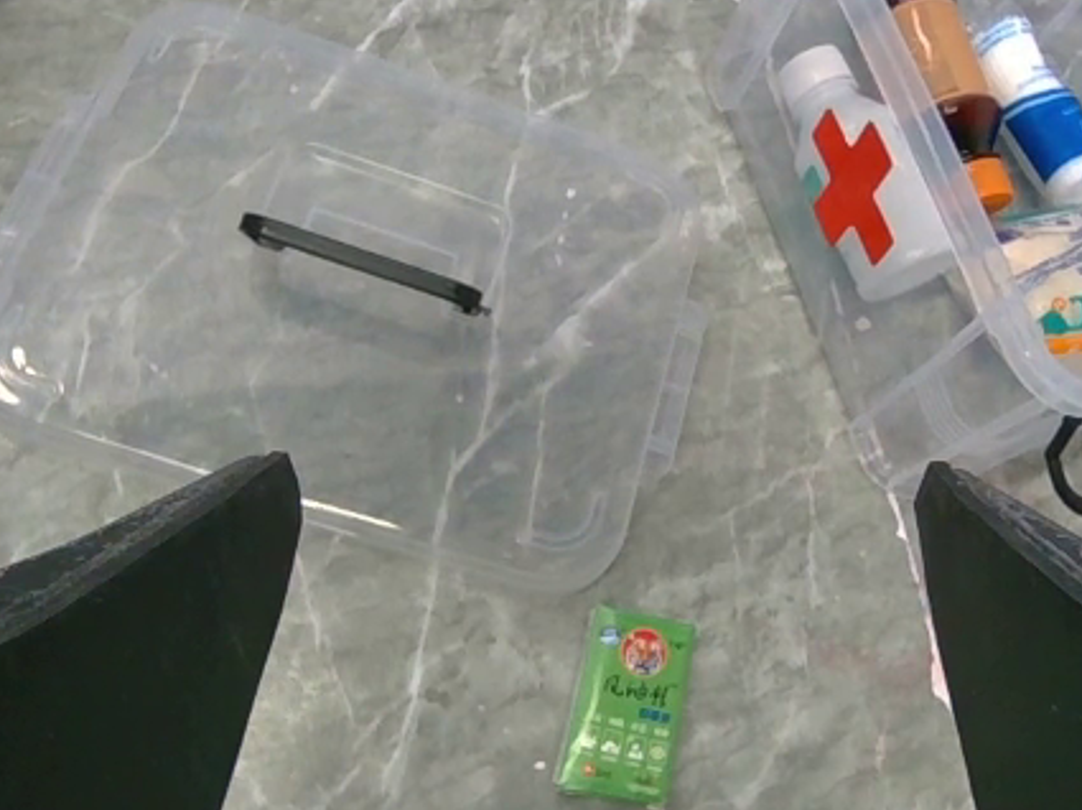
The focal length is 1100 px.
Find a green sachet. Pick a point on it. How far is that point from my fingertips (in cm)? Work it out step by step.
Where the fingertips would meet: pixel (603, 485), depth ≈ 14.9 cm
Green sachet: pixel (630, 701), depth ≈ 34.7 cm
Ahead = object depth − fingertip depth = 34.7 − 14.9 = 19.8 cm
Right of the fingertips ≈ 0.0 cm
Down from the fingertips ≈ 9.2 cm
Straight-line distance = √(ahead² + right² + down²) = √(19.8² + 0.0² + 9.2²) = 21.8 cm
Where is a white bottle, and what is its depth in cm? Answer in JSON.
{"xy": [859, 171], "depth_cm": 38.6}
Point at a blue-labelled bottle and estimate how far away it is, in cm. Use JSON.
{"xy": [1045, 120], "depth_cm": 46.3}
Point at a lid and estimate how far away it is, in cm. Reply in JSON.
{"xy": [159, 171], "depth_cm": 39.1}
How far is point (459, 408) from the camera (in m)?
0.387
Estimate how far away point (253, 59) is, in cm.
41.6
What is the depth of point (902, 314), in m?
0.385
